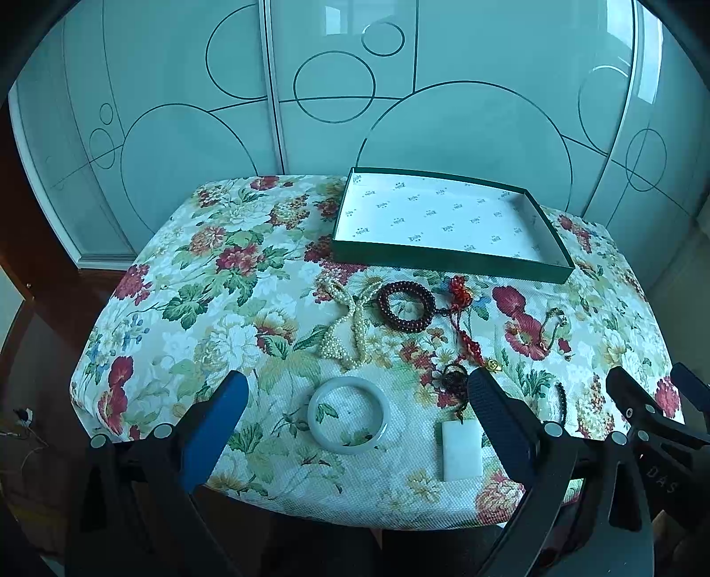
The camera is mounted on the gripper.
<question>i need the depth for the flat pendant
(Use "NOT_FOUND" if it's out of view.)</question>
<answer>0.192 metres.</answer>
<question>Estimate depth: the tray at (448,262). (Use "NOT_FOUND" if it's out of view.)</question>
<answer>0.308 metres.</answer>
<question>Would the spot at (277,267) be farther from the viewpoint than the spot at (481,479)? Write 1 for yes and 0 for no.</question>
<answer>1</answer>
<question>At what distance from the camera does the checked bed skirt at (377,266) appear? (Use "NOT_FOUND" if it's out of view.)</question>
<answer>NOT_FOUND</answer>
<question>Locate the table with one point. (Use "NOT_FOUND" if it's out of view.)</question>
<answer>(177,284)</answer>
